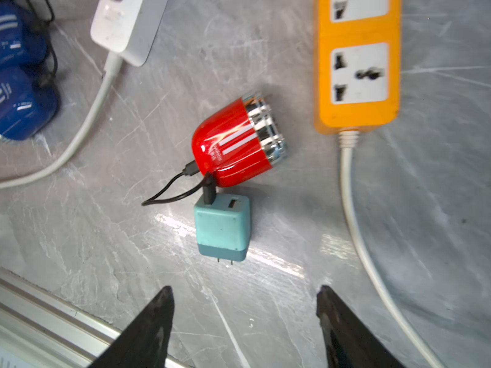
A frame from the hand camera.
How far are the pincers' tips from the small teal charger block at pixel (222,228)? 2.6 in from the fingertips.
